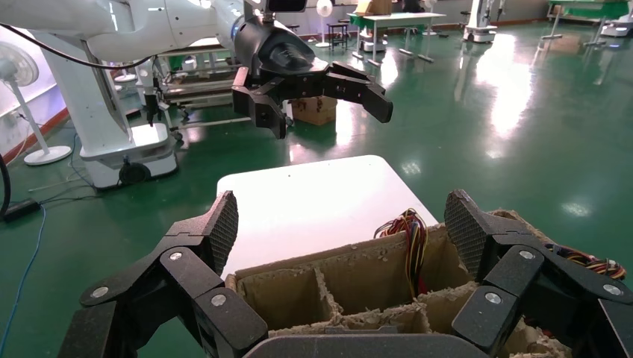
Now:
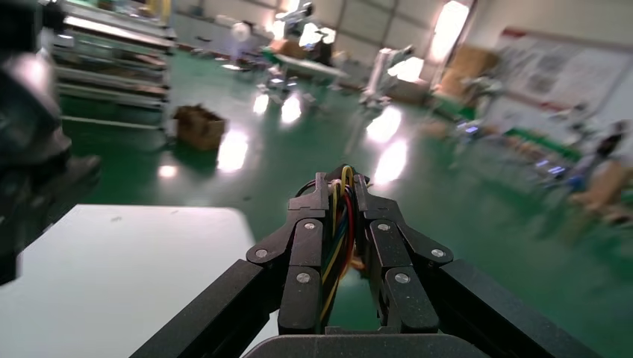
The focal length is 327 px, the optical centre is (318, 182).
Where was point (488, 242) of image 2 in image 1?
out of view
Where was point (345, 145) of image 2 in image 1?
[455, 90]
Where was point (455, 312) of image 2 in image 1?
on the gripper
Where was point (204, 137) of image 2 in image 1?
[319, 112]
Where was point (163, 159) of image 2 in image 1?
[290, 140]
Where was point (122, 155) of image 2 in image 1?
[258, 143]
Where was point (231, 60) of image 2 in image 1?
[320, 38]
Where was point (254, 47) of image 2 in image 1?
[340, 17]
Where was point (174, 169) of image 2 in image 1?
[301, 146]
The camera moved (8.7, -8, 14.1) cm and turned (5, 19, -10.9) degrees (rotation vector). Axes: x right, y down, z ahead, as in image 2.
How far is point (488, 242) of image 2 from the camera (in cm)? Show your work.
Match in image 1: out of view, so can't triangulate
Estimated depth ≈ 279.7 cm
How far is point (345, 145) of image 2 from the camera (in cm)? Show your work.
Match in image 1: (455, 90)
Lens distortion: small
With the camera's turn undone = (455, 90) rotated by (-5, -19, 10.9) degrees = (349, 141)
Shift in x = 349 − 345 = 4 px, too small to triangulate
Estimated depth ≈ 393.3 cm
